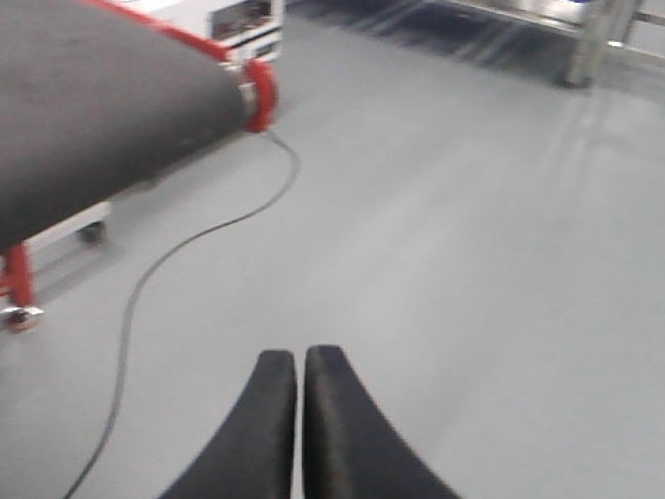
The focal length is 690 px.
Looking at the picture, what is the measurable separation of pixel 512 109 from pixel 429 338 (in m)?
1.415

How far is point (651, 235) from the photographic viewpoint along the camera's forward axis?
6.853 ft

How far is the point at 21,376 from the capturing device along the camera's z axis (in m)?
1.396

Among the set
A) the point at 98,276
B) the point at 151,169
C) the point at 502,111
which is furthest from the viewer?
the point at 502,111

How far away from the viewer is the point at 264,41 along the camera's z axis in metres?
2.260

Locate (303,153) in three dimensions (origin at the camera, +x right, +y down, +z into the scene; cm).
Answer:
(-9.5, -32.2, 228.6)

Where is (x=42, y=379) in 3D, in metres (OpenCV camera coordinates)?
(-0.590, 0.264, 1.399)

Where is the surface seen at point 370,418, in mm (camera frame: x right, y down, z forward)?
(5, 23, 94)

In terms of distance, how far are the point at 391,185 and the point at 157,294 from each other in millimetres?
869

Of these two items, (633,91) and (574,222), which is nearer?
(574,222)

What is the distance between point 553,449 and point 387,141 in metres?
1.285

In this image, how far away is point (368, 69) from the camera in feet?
9.619

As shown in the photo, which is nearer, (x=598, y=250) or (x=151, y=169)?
(x=151, y=169)

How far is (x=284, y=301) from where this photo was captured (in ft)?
5.504

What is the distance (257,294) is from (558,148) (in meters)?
1.359

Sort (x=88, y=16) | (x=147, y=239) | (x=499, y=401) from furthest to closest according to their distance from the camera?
(x=147, y=239) > (x=499, y=401) > (x=88, y=16)

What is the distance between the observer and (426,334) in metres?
1.642

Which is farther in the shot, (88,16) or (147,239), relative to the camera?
(147,239)

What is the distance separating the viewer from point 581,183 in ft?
7.542

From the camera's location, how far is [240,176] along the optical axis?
212.4 centimetres

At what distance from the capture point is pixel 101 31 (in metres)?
0.852

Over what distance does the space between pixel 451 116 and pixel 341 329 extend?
1294 mm

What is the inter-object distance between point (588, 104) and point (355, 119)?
3.302 ft
